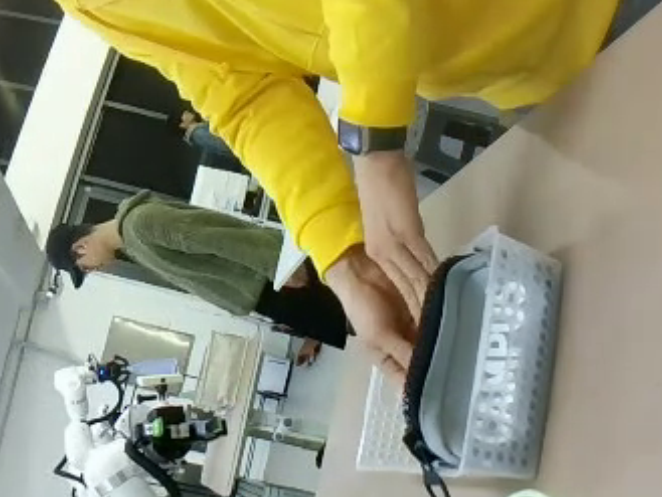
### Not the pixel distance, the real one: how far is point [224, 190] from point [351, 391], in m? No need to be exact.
4.0 meters

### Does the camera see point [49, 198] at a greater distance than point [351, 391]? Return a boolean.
true

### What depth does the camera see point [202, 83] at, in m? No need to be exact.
0.8 meters

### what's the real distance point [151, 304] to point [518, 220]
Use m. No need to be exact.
4.8 meters

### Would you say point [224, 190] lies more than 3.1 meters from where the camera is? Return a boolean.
true

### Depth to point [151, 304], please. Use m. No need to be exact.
5.3 meters

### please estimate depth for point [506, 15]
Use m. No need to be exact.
0.7 meters

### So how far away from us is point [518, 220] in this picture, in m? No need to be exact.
0.7 meters

